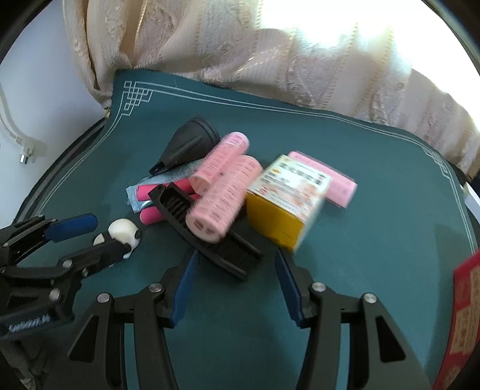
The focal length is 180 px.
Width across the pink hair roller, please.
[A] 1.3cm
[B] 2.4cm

B

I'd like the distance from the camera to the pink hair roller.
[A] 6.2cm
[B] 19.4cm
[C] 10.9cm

C

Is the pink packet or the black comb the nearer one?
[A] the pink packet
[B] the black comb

B

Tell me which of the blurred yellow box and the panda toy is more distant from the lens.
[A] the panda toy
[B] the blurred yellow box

A

